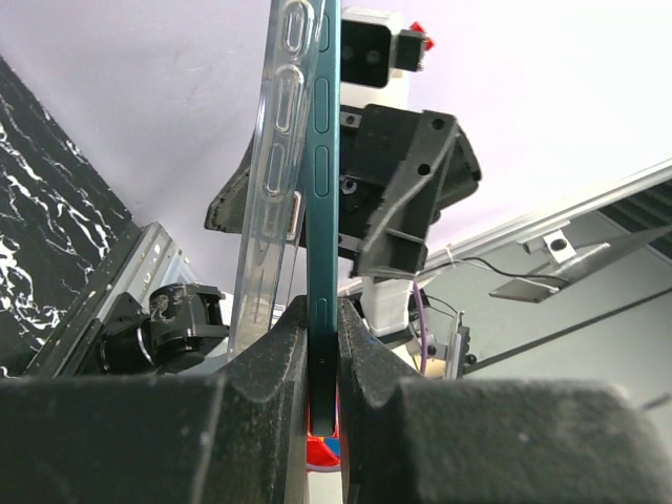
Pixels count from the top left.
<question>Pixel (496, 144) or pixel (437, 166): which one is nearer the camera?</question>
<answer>pixel (437, 166)</answer>
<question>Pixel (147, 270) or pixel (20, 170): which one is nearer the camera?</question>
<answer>pixel (20, 170)</answer>
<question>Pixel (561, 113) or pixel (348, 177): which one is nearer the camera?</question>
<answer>pixel (348, 177)</answer>
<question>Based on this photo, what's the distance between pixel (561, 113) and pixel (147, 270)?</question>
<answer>70.7 centimeters</answer>
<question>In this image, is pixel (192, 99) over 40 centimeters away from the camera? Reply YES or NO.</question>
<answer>YES</answer>
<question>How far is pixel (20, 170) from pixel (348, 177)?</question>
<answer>42.9 centimeters</answer>
